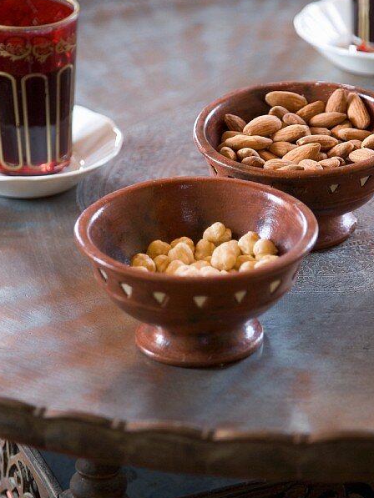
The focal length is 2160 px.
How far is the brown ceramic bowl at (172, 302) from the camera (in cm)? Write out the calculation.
Opposite edges: (73, 234), (317, 234)
Physical size ≈ 11.9 cm
Apparent size = 317 - 73 = 244 px
Depth = focal length · physical size / apparent size = 2160 · 11.9 / 244 = 105.3 cm
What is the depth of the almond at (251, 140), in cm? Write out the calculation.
Opposite edges: (223, 141), (272, 142)
Physical size ≈ 2.6 cm
Apparent size = √((272 - 223)² + (142 - 141)²) = 49 px
Depth = focal length · physical size / apparent size = 2160 · 2.6 / 49 = 114.6 cm
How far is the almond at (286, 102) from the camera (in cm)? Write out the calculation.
Opposite edges: (265, 96), (306, 105)
Physical size ≈ 2.3 cm
Apparent size = √((306 - 265)² + (105 - 96)²) = 42 px
Depth = focal length · physical size / apparent size = 2160 · 2.3 / 42 = 118.3 cm
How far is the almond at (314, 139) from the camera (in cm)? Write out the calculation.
Opposite edges: (296, 142), (338, 142)
Physical size ≈ 2.2 cm
Apparent size = 338 - 296 = 42 px
Depth = focal length · physical size / apparent size = 2160 · 2.2 / 42 = 113.1 cm
